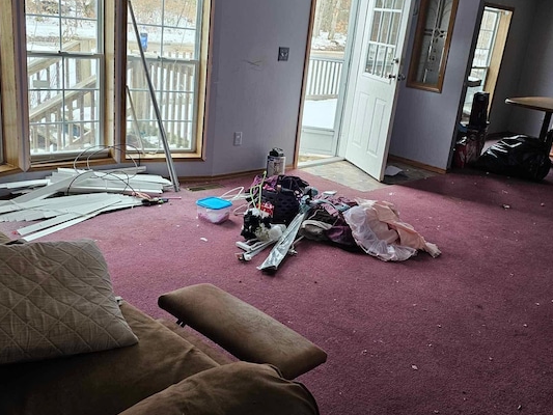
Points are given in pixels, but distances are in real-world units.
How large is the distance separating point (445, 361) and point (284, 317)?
75 cm

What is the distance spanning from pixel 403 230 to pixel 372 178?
67.8 inches

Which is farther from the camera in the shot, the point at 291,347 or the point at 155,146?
the point at 155,146

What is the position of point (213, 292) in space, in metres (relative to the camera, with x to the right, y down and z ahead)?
(-0.21, 0.28, 1.78)

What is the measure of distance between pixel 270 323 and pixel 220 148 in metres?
3.03

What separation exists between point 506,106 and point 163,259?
256 inches

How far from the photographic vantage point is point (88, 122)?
4.03 metres

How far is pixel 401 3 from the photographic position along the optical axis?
15.1 feet

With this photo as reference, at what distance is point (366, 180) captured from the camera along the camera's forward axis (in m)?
5.02

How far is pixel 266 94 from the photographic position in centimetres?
459

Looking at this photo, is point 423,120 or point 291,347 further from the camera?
point 423,120

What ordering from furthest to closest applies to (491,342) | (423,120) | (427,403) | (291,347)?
1. (423,120)
2. (491,342)
3. (427,403)
4. (291,347)

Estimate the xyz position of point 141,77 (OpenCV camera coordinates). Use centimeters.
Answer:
(-105, -102, 413)

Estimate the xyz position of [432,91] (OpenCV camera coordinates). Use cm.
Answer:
(161, -119, 545)

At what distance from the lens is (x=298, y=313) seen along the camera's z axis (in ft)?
8.53

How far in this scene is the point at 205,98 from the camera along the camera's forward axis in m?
4.26

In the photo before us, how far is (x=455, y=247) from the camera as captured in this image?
3.58m

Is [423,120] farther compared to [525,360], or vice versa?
[423,120]

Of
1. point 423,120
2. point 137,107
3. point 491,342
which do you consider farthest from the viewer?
point 423,120

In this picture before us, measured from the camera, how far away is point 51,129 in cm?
387

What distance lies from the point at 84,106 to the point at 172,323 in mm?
2689

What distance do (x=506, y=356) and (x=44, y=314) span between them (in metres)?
2.01

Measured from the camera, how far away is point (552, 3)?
728cm
